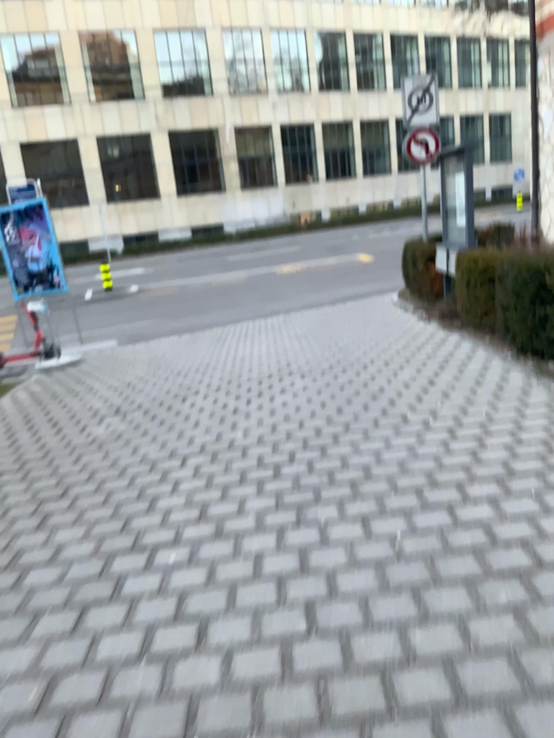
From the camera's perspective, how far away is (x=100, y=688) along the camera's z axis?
6.59 feet

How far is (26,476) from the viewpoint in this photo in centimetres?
424

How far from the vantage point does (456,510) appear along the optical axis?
9.43ft

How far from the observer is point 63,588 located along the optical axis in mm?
2695

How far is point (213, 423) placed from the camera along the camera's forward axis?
15.5 ft

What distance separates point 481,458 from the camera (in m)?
3.43

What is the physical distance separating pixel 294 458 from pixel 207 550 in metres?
1.09

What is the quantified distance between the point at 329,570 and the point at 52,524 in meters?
1.67

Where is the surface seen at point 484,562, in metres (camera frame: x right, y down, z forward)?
(0.83, 0.80, 2.44)

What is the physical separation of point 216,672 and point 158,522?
1270 millimetres

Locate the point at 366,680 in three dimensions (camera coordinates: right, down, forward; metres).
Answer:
(0.28, 0.98, 1.89)

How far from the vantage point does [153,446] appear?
4.44 meters

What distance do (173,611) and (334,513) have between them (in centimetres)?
95

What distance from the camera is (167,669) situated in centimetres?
206

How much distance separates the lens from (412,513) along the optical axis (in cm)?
290

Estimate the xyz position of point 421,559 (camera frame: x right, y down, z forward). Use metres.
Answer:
(0.59, 0.81, 2.51)

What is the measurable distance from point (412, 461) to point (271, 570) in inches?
49.8

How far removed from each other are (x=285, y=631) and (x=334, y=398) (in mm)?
2844
